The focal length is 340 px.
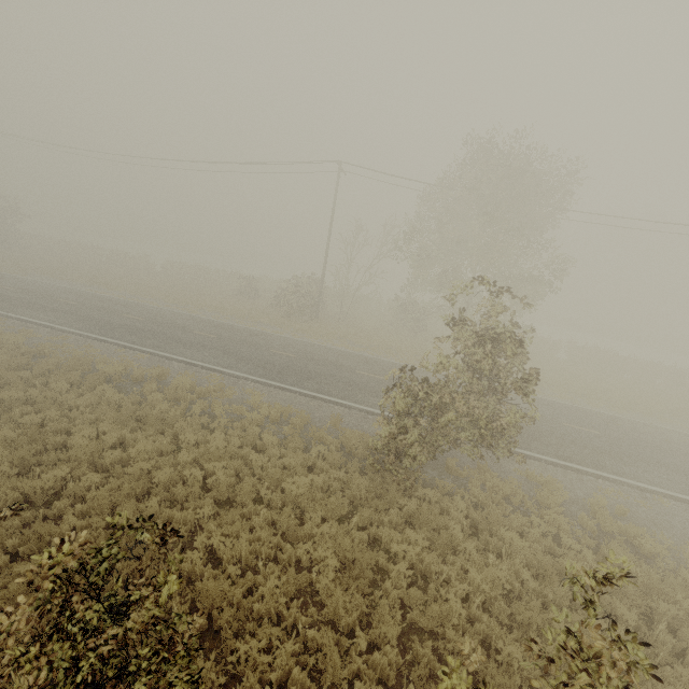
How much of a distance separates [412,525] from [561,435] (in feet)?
30.8

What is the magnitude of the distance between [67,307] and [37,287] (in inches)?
230

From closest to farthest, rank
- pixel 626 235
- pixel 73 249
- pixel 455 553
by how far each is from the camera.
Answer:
1. pixel 455 553
2. pixel 73 249
3. pixel 626 235

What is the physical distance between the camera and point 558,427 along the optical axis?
1538 centimetres

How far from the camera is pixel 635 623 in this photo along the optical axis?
6.99 m

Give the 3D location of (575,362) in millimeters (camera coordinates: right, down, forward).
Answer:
(19209, 1478, 28656)

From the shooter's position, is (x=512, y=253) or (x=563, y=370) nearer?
(x=512, y=253)

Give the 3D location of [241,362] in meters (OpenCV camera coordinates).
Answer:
(-5.08, 0.88, 17.03)

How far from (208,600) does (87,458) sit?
18.3 ft

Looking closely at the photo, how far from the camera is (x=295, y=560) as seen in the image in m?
7.61

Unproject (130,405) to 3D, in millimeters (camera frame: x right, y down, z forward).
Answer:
(-7274, 2070, 11727)

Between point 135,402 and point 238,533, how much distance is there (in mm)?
7134

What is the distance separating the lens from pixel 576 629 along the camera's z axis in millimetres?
3283

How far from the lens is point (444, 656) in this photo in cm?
604

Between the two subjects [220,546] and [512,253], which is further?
[512,253]

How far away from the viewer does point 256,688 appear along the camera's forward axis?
16.9 feet

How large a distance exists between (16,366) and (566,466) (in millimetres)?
21058

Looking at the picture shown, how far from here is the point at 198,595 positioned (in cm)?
657

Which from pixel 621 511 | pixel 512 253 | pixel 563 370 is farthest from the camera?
pixel 563 370

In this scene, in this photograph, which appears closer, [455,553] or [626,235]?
[455,553]

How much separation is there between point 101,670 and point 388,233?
27.0 m

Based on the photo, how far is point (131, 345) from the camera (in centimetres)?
1708
